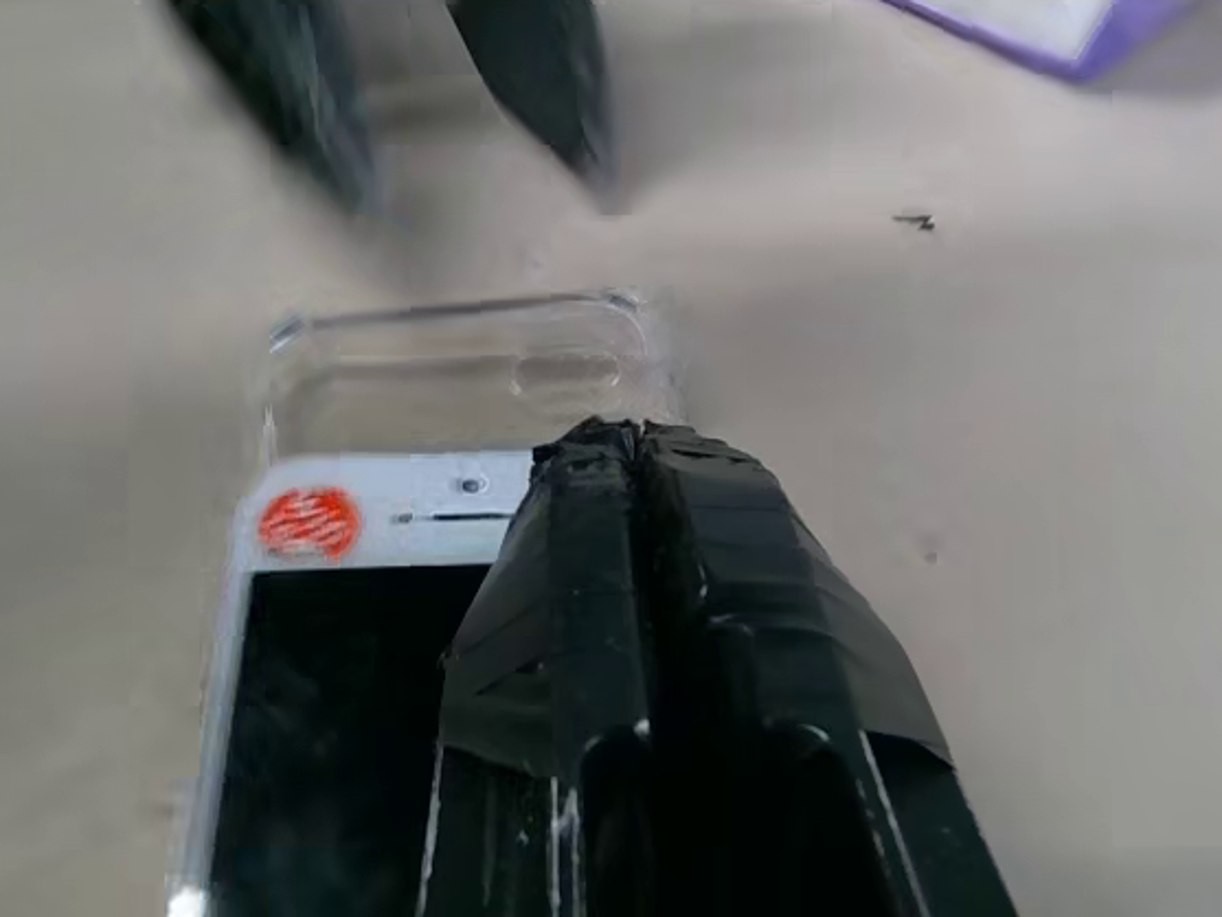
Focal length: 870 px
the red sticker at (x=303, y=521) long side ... 0.5 inches
